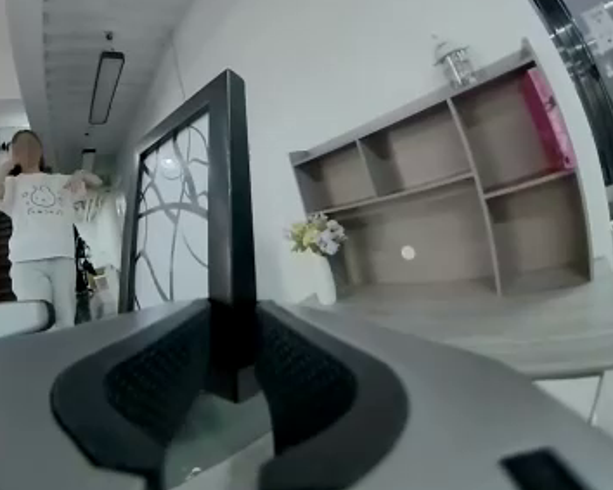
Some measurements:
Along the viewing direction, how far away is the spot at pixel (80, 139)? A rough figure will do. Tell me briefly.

Roughly 2667 mm from the viewpoint.

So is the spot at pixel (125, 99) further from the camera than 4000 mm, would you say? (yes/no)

No.

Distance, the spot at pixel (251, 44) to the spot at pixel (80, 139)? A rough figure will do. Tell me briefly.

Roughly 3419 mm.

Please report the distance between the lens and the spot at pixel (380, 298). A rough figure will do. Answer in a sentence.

It's about 956 mm away.

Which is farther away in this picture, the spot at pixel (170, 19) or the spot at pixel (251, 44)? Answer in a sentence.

The spot at pixel (170, 19) is further.

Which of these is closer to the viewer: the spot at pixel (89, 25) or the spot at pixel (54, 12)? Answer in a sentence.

The spot at pixel (54, 12) is nearer.

